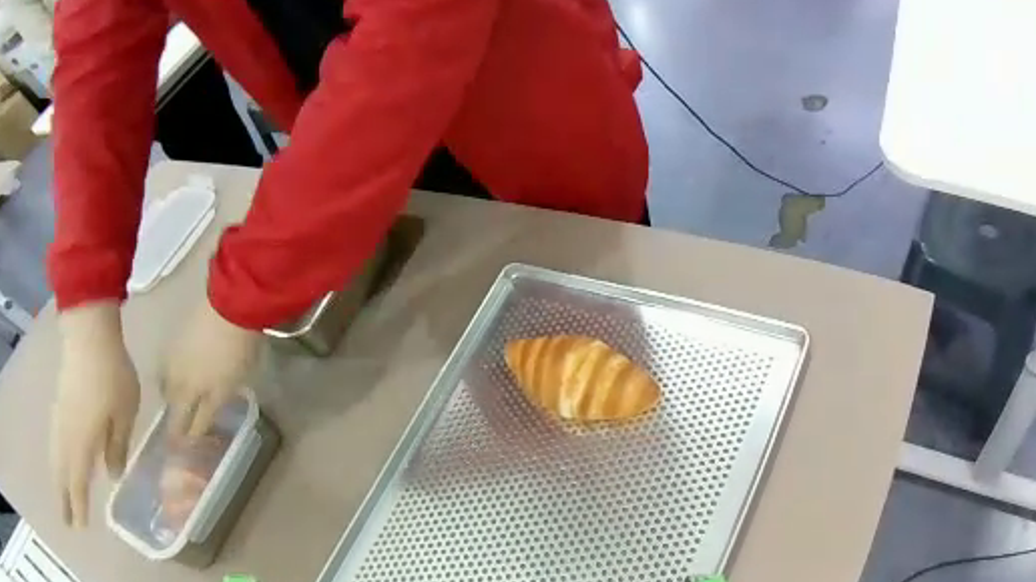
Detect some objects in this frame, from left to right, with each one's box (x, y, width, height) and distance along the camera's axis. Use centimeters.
1. white plastic lid: [106, 389, 151, 171], 68.9 cm
2. white plastic lid: [128, 177, 87, 118], 102.4 cm
3. croissant: [159, 435, 68, 95], 70.2 cm
4. metal loaf pan: [265, 219, 141, 138], 73.2 cm
5. croissant: [504, 335, 157, 86], 58.7 cm

